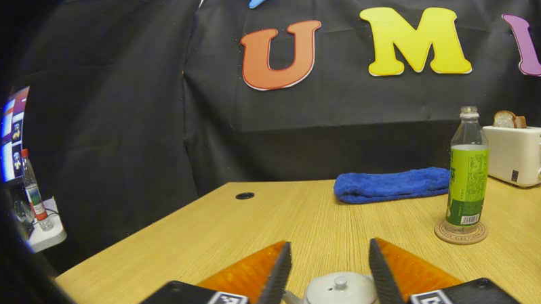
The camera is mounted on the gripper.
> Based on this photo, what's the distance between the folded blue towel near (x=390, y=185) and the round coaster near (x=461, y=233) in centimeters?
23.7 cm
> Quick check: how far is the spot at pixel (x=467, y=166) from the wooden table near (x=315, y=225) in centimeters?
26.1 cm
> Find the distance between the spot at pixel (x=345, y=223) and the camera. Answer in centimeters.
33.1 cm
